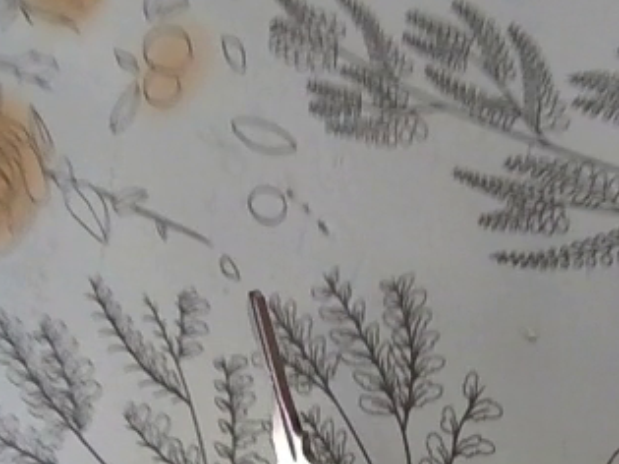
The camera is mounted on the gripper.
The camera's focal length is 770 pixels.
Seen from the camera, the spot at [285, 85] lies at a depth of 4.9 in.
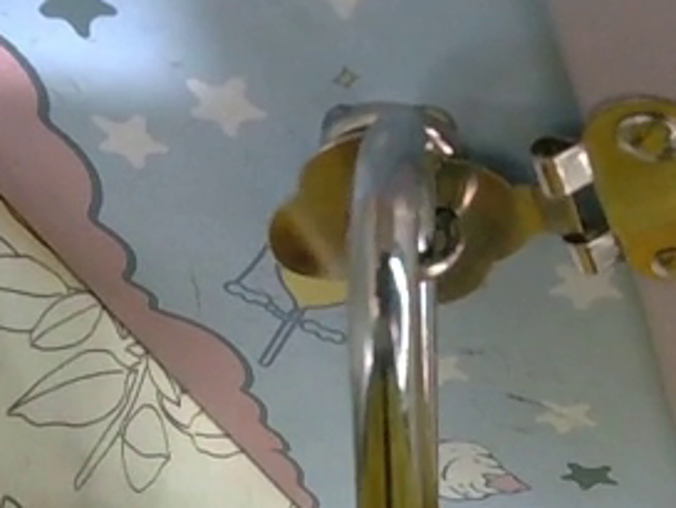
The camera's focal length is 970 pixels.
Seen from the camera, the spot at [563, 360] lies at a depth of 4.0 in.
